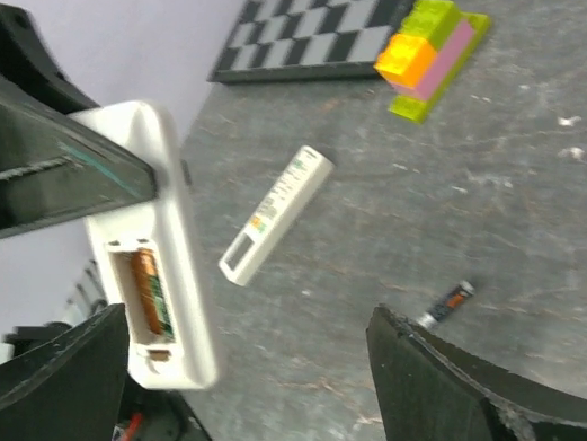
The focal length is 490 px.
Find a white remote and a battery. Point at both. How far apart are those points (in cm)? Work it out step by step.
White remote: at (296, 185), depth: about 45.5 cm
Battery: at (460, 294), depth: about 31.7 cm
Difference in the image plane: about 13.1 cm
Depth difference = 45.5 - 31.7 = 13.8 cm
Total distance = sqrt(difference in the image plane^2 + depth difference^2) = sqrt(13.1^2 + 13.8^2) = 19.0 cm
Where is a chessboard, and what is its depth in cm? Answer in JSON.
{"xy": [313, 31], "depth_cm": 52.3}
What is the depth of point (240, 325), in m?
0.47
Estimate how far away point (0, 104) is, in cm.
18.5
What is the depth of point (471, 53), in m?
0.39
